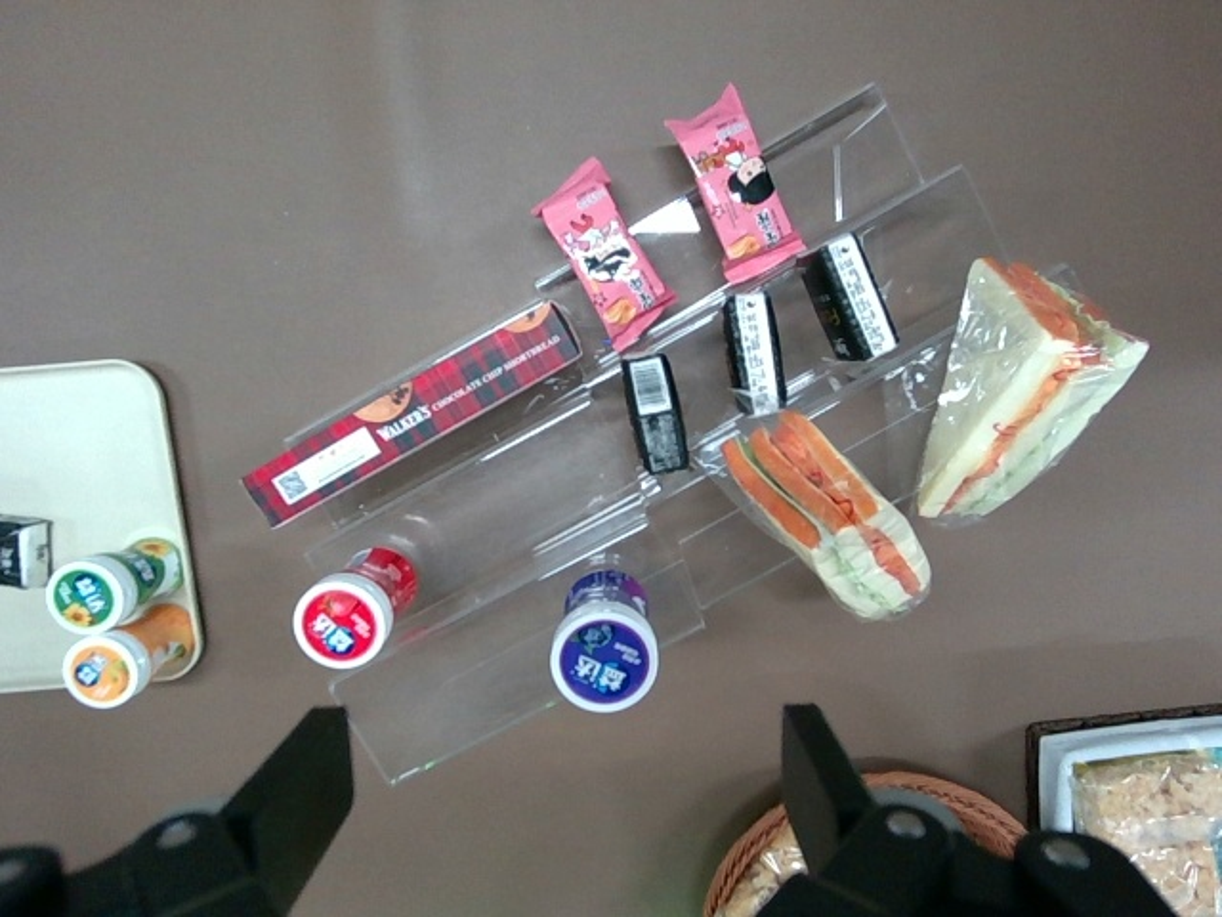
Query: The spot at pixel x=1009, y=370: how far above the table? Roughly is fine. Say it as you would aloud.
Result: twenty-three centimetres
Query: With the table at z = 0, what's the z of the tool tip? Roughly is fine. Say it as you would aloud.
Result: forty-four centimetres
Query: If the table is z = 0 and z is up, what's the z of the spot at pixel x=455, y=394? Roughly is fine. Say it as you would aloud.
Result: eleven centimetres
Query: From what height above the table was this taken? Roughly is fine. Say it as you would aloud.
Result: fifty-eight centimetres
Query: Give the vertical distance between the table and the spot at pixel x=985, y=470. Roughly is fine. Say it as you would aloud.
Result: nineteen centimetres
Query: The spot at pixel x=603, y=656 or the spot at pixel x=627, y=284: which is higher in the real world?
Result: the spot at pixel x=603, y=656
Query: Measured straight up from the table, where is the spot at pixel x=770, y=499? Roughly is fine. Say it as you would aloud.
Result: twenty-one centimetres
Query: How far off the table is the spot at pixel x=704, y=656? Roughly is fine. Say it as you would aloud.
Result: zero centimetres
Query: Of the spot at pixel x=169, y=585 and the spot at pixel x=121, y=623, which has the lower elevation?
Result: the spot at pixel x=169, y=585
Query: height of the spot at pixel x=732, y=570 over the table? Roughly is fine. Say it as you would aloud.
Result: zero centimetres
